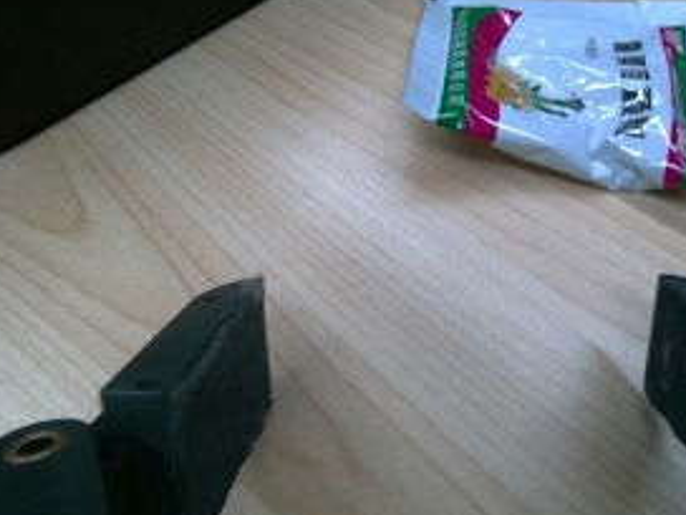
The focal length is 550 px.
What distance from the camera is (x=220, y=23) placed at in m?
0.157

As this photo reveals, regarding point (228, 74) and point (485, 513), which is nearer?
point (485, 513)

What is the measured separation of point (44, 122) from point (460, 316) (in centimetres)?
10.8

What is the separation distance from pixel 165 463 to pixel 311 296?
0.189 feet

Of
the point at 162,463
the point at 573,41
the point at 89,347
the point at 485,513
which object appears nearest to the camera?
the point at 162,463

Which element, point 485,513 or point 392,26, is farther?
point 392,26

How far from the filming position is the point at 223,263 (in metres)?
0.123

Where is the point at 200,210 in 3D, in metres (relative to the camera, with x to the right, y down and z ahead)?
(-0.032, -0.010, 0.129)

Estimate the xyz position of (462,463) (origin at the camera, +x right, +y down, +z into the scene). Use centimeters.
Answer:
(2.2, 3.8, 9.9)

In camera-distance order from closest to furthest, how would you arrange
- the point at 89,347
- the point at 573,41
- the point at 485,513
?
the point at 485,513 → the point at 89,347 → the point at 573,41

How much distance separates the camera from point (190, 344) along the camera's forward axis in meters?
0.072

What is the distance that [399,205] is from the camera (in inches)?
4.99

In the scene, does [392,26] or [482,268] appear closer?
[482,268]

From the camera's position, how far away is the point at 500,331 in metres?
0.110

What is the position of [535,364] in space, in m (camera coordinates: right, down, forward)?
(0.039, 0.022, 0.106)

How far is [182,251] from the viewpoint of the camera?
0.409 feet

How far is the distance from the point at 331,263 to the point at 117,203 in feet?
0.168

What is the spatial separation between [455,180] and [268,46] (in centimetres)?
6.6

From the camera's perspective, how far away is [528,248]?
119mm

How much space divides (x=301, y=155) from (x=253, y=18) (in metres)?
0.051

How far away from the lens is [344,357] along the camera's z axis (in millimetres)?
110

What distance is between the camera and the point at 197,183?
0.133 meters

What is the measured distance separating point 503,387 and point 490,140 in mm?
54
